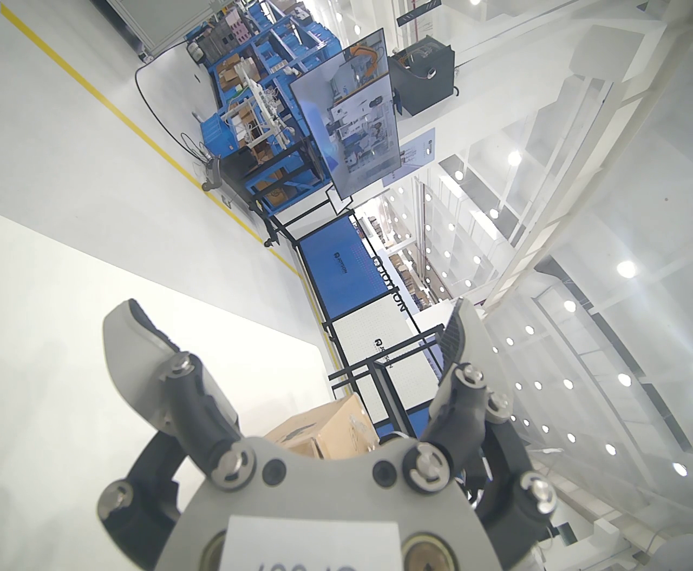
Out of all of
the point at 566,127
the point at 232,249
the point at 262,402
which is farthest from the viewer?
the point at 566,127

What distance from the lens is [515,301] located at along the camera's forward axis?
5291 millimetres

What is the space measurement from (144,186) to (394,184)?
3168 millimetres

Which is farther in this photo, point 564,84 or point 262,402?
point 564,84

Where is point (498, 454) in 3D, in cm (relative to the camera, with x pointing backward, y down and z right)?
(-7.1, 4.7, 4.8)

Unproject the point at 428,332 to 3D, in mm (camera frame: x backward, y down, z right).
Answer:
(-1099, 181, 414)

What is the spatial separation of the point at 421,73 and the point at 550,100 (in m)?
2.094

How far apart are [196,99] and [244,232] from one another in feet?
6.475

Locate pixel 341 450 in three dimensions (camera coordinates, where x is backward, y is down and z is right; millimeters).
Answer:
(-353, 222, 15)

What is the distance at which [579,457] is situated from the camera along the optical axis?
179.72 inches

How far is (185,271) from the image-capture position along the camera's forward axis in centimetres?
152.2

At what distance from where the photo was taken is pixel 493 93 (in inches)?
116.28

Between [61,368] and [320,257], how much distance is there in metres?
3.760

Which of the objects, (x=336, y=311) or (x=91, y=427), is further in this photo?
(x=336, y=311)

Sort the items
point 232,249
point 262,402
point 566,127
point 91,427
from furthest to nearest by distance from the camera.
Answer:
point 566,127, point 232,249, point 262,402, point 91,427

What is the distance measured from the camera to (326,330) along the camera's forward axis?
3543mm

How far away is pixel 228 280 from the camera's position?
75.53 inches

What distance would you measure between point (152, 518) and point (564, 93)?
506.7cm

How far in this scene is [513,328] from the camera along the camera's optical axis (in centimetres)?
547.4

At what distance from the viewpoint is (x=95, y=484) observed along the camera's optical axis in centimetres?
21.3

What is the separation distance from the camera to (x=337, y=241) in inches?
154.69

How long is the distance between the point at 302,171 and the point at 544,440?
730.5cm

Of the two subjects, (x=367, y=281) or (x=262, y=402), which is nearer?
(x=262, y=402)
